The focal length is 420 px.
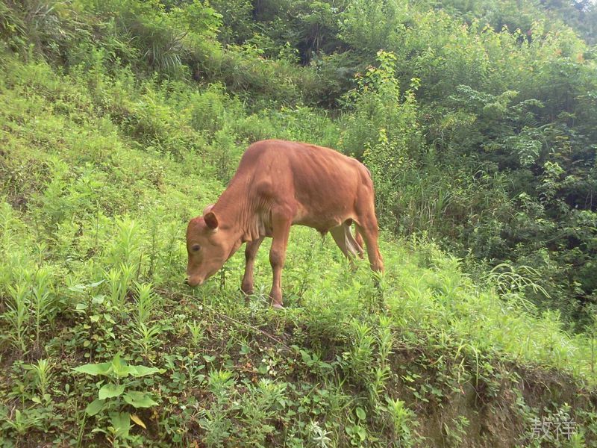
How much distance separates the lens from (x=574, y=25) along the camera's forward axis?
22953 mm

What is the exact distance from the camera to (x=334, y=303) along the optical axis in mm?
3719

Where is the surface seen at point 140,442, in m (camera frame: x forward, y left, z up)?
(2.42, 0.91, -1.27)

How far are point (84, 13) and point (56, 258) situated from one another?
9.75 m

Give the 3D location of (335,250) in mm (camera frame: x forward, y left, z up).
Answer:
(7195, -636, -456)

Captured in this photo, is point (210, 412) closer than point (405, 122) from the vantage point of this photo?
Yes

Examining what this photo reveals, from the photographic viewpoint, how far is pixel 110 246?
3.83 meters

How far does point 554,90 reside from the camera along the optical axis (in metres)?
11.0

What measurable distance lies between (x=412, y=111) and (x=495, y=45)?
181 inches

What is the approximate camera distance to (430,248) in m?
7.88

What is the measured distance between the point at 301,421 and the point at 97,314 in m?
1.61

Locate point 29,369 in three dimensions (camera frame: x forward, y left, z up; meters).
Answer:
(2.56, 1.65, -0.89)

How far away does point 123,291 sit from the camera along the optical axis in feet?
10.1

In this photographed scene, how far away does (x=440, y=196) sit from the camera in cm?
1003

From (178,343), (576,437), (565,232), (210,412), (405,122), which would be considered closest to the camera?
(210,412)

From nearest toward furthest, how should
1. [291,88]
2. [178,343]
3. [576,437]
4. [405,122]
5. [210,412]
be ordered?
1. [210,412]
2. [178,343]
3. [576,437]
4. [405,122]
5. [291,88]

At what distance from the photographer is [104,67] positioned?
32.1 ft

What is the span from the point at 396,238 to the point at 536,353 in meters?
4.80

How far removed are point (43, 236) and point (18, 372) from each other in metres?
1.92

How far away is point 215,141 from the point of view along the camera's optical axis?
9727 mm

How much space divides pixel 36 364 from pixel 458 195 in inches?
371

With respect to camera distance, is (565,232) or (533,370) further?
(565,232)

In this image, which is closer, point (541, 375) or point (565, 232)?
point (541, 375)
